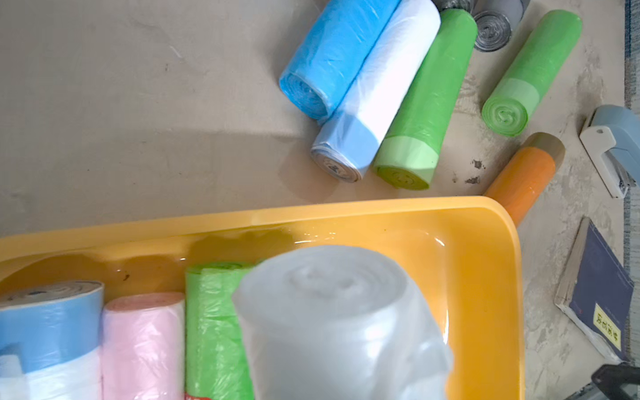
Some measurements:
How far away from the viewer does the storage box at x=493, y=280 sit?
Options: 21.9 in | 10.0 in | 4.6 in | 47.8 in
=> 10.0 in
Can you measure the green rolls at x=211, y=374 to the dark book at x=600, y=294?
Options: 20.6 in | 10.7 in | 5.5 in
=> 20.6 in
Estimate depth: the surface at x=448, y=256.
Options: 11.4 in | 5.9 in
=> 11.4 in
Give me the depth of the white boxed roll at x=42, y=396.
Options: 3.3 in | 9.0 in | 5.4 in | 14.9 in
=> 5.4 in
